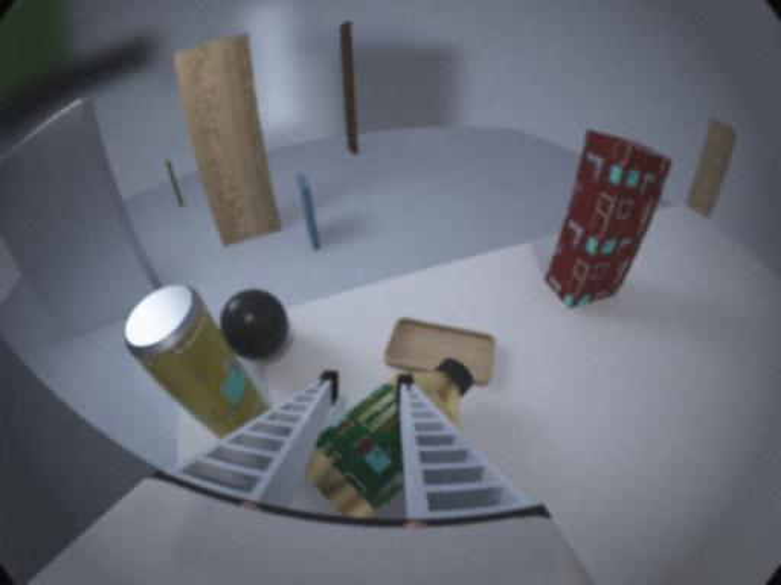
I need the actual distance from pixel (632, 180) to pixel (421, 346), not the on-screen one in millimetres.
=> 263
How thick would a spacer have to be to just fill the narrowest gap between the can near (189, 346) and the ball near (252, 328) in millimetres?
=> 25
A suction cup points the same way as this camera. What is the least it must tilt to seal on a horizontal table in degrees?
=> 48
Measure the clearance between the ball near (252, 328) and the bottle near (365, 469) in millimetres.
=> 94
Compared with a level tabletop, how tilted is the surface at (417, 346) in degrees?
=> 0
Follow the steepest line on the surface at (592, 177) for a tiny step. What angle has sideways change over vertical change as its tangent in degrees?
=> 0
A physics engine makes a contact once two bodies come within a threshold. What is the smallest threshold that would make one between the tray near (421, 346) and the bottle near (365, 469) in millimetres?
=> 11
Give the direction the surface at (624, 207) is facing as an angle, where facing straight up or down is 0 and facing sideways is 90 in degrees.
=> 90
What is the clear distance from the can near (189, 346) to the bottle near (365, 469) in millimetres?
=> 41
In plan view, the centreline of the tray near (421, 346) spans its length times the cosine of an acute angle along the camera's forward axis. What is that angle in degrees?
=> 72
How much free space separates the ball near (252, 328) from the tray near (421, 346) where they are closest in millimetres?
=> 89
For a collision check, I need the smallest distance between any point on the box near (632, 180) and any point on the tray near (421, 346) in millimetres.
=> 117
